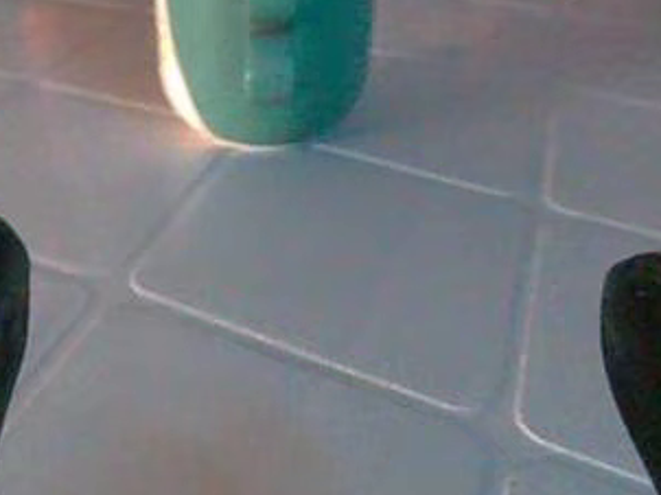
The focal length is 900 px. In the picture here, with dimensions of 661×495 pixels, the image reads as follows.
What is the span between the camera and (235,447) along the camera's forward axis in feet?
0.644

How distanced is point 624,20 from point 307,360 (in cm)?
31.4

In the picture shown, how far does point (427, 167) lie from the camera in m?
0.310

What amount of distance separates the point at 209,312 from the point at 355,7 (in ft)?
0.412

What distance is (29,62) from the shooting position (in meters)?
0.382

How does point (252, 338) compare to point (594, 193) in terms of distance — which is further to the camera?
point (594, 193)

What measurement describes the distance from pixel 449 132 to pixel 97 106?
13.7 cm

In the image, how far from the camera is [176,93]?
1.024 feet

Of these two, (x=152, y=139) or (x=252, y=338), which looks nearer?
(x=252, y=338)

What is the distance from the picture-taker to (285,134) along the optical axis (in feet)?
1.044

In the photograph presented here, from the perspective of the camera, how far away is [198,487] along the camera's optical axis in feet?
0.609

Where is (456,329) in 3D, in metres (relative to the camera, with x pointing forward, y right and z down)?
(0.235, 0.032, 0.021)

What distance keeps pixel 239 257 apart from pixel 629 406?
0.168 m

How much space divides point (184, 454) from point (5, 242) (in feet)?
0.362

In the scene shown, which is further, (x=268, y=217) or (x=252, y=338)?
(x=268, y=217)

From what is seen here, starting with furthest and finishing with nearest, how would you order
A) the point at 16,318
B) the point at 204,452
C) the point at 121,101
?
the point at 121,101 → the point at 204,452 → the point at 16,318

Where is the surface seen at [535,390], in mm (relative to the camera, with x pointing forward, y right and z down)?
(217, 48, 34)

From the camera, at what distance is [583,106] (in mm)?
361

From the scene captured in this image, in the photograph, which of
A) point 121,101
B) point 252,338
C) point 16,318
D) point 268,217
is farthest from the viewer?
point 121,101

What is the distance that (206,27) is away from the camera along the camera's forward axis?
286 millimetres

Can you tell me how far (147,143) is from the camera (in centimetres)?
31.9

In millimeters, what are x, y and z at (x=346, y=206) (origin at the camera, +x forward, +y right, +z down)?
(287, 5, -13)
